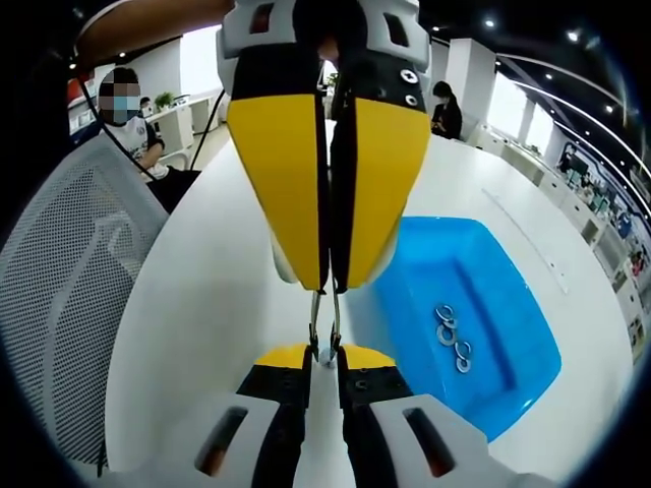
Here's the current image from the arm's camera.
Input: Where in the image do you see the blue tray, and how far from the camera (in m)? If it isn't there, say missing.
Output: column 488, row 264, 0.16 metres
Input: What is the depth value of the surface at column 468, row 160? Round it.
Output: approximately 0.54 metres
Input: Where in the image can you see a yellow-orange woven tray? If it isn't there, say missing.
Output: missing
